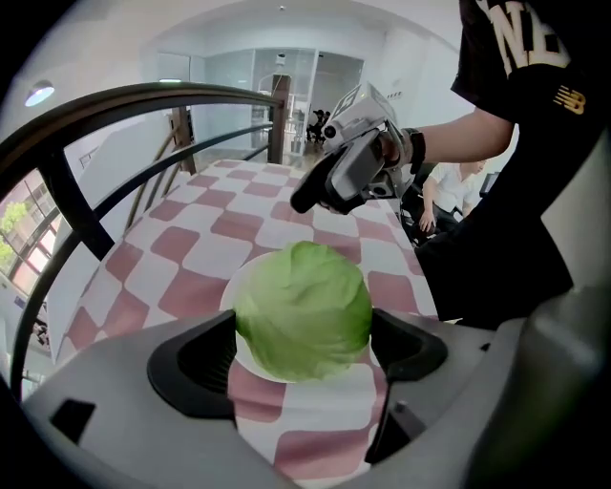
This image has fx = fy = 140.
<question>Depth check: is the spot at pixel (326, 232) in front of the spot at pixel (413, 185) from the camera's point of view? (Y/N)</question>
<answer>Y</answer>
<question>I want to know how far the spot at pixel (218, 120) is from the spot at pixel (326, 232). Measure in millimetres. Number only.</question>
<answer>4366</answer>
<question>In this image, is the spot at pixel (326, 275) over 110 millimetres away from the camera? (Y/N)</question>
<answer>N</answer>
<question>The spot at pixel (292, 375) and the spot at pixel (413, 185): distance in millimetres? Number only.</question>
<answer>1552</answer>
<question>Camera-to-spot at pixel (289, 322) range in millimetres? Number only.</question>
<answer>72</answer>
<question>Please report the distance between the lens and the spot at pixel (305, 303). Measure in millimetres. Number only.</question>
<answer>75</answer>
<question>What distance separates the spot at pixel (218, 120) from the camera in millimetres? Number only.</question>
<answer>2577</answer>
